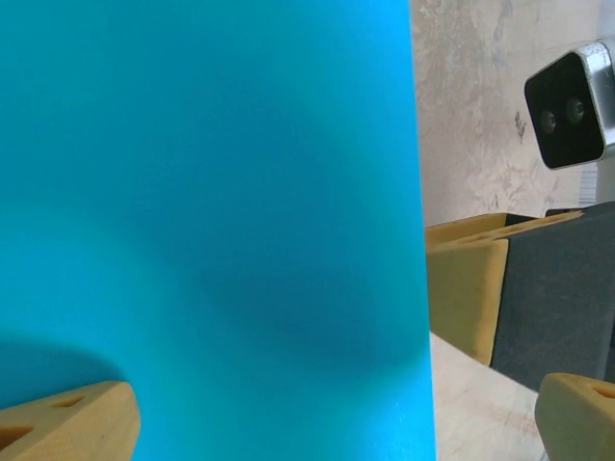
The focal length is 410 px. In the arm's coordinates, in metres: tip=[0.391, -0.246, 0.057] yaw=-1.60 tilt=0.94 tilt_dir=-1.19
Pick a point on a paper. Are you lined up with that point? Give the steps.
Paper: at (208, 228)
Where the gripper would land, going straight down: (259, 366)
Error right in the image ≈ -0.008 m
Error up in the image ≈ 0.037 m
Image right, in the arm's axes = (cos(yaw), sin(yaw)) = (cos(-1.60), sin(-1.60)) = (-0.029, -1.000)
Image up, in the arm's axes = (-sin(yaw), cos(yaw)) = (1.000, -0.029)
Move = error right * image right + error up * image up = -0.008 * (-0.029, -1.000) + 0.037 * (1.000, -0.029) = (0.037, 0.007) m
Target = tip + move = (0.391, -0.246) + (0.037, 0.007) = (0.428, -0.239) m
Distance to move = sqrt(0.037^2 + 0.007^2) = 0.038 m
Lined up (within 0.02 m)? 0.038 >= 0.02, so no
